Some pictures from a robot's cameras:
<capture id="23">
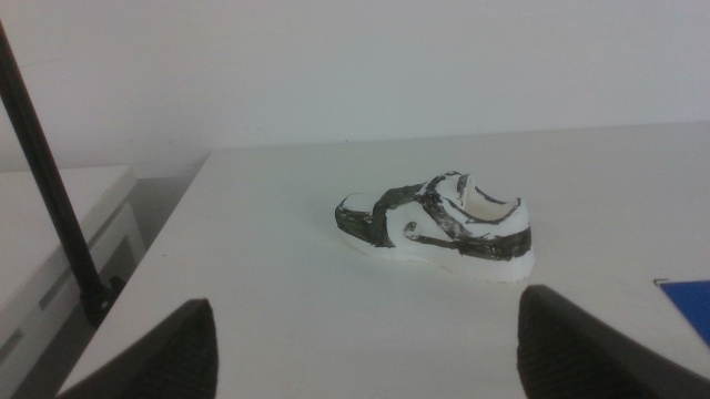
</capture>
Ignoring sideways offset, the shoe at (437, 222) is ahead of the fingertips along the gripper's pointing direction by 24.9 cm.
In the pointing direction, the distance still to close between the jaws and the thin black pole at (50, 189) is 27.7 cm.
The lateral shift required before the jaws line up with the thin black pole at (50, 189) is 24.5 cm left.
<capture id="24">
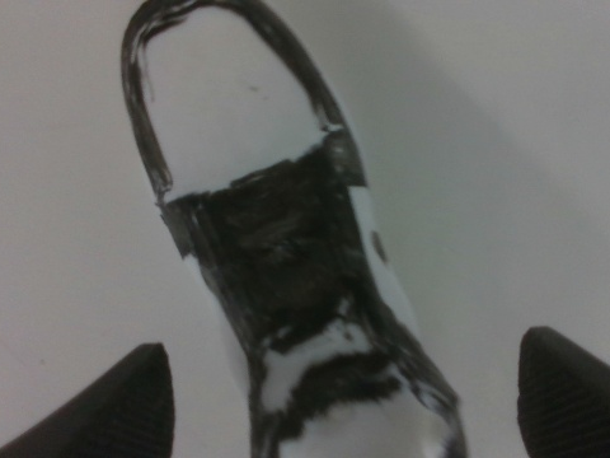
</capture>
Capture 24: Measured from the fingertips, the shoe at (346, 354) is 0.6 cm away.
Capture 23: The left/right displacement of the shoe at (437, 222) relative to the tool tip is 5.9 cm right.
